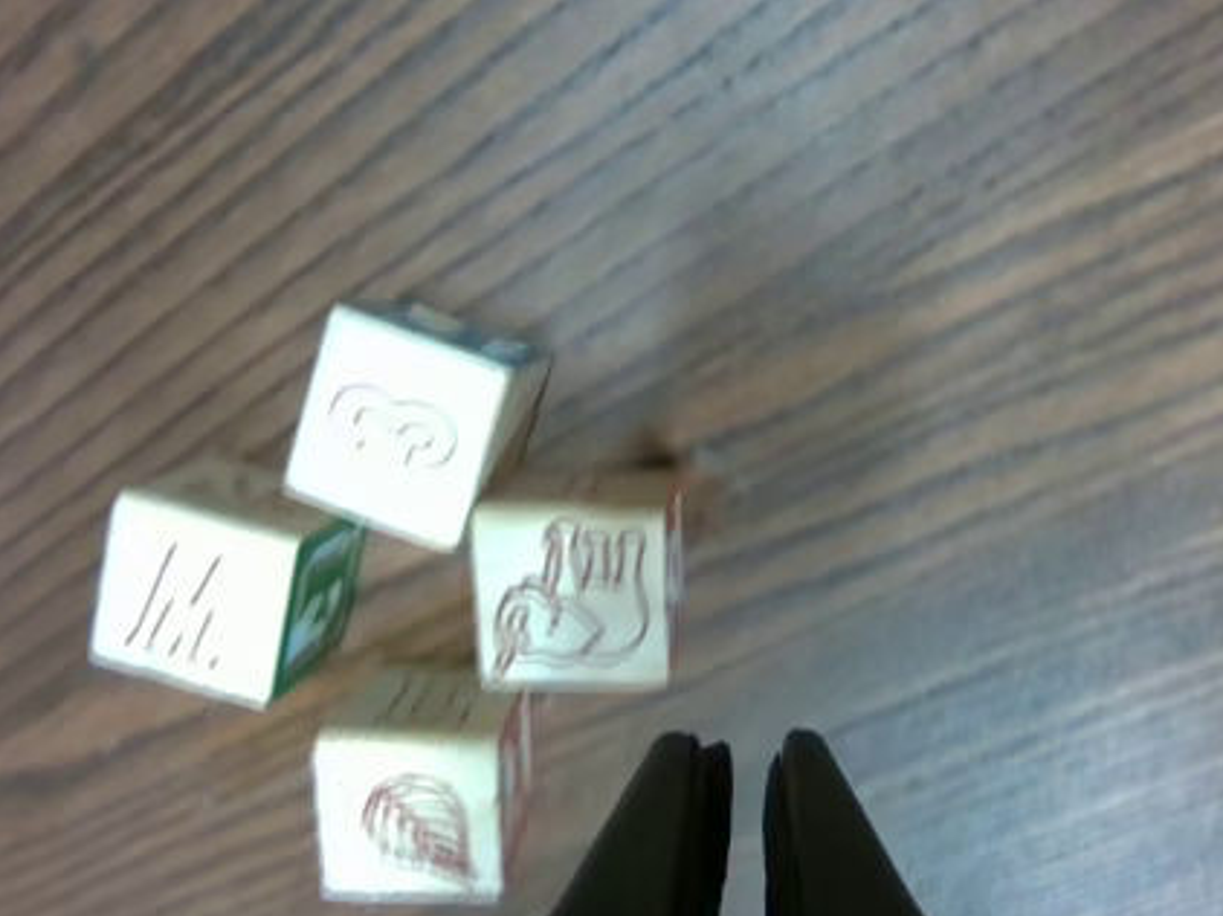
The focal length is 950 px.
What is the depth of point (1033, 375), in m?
0.17
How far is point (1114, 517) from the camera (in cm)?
16.9
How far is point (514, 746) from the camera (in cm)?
16.3
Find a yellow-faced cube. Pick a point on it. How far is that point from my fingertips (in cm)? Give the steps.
Where the fingertips would meet: at (706, 784), depth ≈ 9.5 cm
Yellow-faced cube: at (427, 743), depth ≈ 15.1 cm
Ahead = object depth − fingertip depth = 15.1 − 9.5 = 5.6 cm
Right of the fingertips ≈ -4.6 cm
Down from the fingertips ≈ 1.3 cm
Distance = √(ahead² + right² + down²) = √(5.6² + (-4.6)² + 1.3²) = 7.4 cm
